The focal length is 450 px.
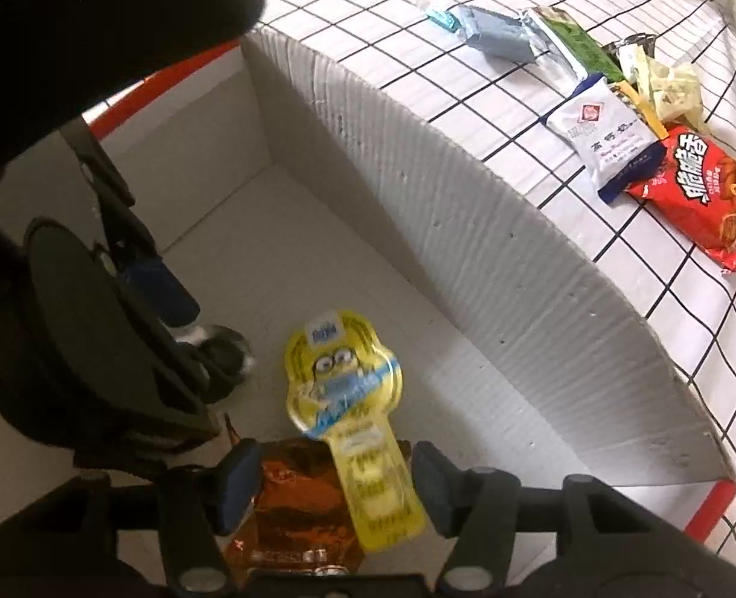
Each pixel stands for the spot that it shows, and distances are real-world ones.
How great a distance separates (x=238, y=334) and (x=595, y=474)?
19.3 cm

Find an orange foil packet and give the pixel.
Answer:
(299, 508)

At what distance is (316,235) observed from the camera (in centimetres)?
25.0

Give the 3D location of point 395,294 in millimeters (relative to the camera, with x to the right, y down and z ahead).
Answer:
(15, -2, 236)

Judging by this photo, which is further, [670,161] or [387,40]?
[387,40]

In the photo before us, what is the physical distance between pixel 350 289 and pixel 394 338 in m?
0.035

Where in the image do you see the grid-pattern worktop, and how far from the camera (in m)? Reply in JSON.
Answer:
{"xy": [559, 55], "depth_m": 0.310}

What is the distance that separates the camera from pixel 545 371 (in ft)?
0.594

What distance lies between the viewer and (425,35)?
327mm

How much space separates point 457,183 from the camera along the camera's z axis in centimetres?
15.4

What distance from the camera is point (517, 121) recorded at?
11.36 inches

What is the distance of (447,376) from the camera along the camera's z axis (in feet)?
0.721

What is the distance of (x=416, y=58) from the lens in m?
0.314

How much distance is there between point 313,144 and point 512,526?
19.5 cm

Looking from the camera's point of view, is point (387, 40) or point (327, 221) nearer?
point (327, 221)

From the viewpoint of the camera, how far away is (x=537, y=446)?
20.5 centimetres

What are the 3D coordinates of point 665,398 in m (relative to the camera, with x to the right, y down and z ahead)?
(0.098, 0.029, 0.120)

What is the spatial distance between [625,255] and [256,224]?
0.226 meters

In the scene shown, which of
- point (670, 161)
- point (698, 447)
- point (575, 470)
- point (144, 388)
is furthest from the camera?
point (670, 161)
